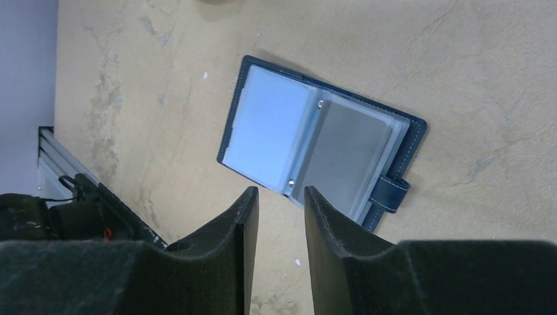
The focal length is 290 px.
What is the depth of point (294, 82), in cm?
22.6
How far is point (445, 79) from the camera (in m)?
0.18
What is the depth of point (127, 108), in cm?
40.1
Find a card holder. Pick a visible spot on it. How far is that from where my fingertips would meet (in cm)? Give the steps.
Where the fingertips would meet: at (280, 191), depth ~ 15.0 cm
Card holder: at (315, 141), depth ~ 22.1 cm
Forward = object depth - fingertip depth = 22.1 - 15.0 = 7.1 cm
Right of the fingertips ~ 2.6 cm
Down from the fingertips ~ -3.1 cm
Distance = sqrt(forward**2 + right**2 + down**2) = sqrt(7.1**2 + 2.6**2 + (-3.1)**2) = 8.2 cm
